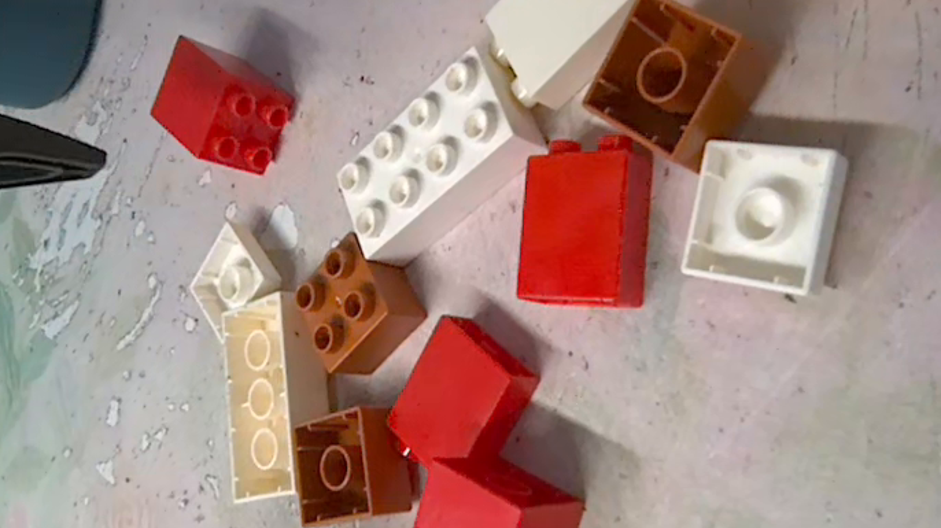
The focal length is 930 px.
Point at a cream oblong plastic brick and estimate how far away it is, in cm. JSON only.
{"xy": [457, 146], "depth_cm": 28.2}
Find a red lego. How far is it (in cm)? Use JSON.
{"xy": [220, 106], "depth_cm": 33.2}
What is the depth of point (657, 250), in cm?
25.4
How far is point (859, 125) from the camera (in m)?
0.22
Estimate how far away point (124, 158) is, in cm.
43.0
